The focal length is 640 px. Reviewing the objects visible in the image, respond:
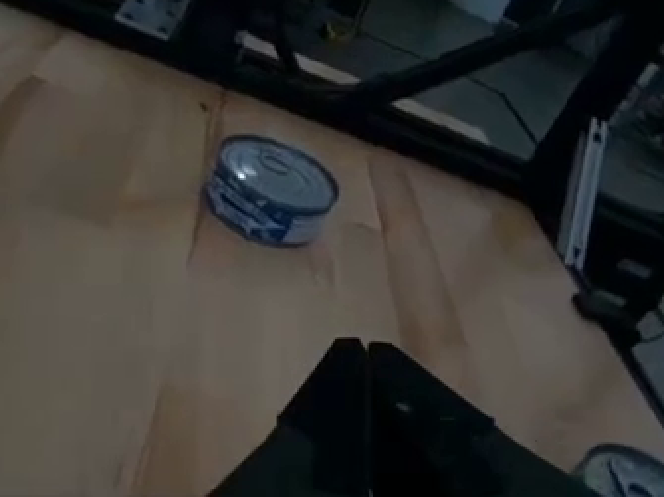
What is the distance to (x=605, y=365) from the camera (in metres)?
0.470

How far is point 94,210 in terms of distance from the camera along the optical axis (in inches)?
14.14

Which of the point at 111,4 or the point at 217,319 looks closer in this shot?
the point at 217,319

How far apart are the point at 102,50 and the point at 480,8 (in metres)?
5.063

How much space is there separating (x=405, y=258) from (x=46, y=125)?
10.17 inches

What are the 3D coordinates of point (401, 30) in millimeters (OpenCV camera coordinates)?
(477, -1503, 4473)

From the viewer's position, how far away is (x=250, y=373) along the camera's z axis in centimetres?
30.8

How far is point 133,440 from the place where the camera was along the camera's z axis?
0.251 m

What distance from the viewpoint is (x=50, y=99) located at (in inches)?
17.15

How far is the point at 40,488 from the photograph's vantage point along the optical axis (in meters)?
0.219

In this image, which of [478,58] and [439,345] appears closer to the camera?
[439,345]

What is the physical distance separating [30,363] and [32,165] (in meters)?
0.153

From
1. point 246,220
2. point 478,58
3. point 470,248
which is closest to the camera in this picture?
point 246,220

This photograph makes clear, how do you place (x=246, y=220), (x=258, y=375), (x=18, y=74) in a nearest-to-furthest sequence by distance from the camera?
1. (x=258, y=375)
2. (x=246, y=220)
3. (x=18, y=74)

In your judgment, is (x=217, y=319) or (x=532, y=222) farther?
(x=532, y=222)

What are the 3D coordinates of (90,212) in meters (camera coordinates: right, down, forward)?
(-0.135, -0.020, 0.356)

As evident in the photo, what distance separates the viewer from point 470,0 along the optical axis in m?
5.092

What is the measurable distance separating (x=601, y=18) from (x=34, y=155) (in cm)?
48.8

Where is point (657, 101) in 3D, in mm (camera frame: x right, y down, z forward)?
(2336, -1053, 4665)

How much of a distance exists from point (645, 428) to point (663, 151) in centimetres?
478.3

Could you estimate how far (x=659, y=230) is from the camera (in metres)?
0.729

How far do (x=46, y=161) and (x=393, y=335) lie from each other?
0.231 metres

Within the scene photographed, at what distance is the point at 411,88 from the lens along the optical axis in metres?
0.609
